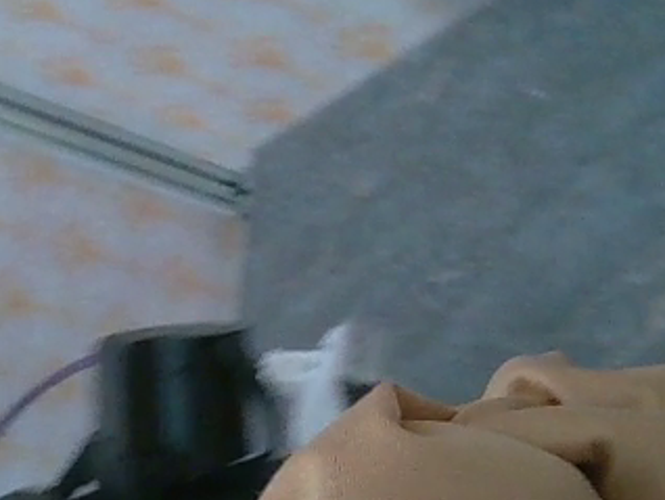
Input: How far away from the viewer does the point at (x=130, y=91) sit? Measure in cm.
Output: 79.4
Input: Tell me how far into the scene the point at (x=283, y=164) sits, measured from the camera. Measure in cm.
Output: 83.1
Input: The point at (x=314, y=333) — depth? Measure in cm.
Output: 69.9
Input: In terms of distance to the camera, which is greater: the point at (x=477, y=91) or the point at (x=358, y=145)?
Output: point at (x=358, y=145)
